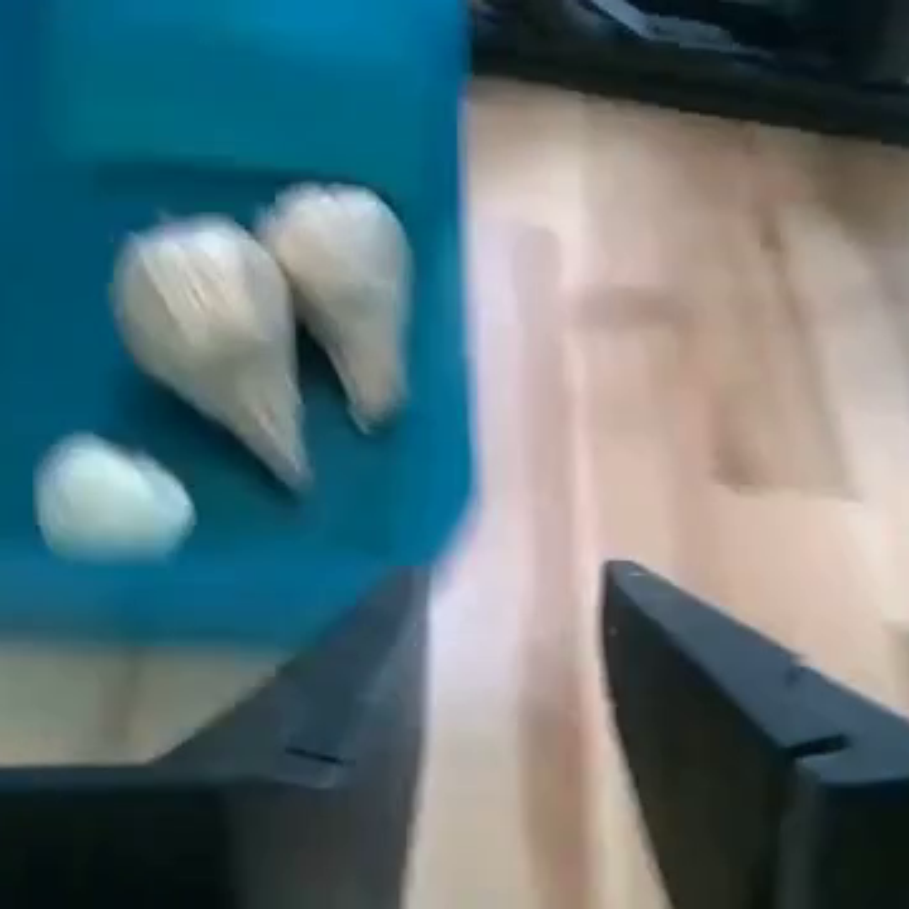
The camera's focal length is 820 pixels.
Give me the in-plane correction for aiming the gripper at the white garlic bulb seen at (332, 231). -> left: 4.3 centimetres, then up: 3.5 centimetres
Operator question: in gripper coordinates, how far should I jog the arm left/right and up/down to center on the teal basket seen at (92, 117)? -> left: 12.2 centimetres, then up: 6.5 centimetres
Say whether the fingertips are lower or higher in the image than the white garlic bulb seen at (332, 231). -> lower
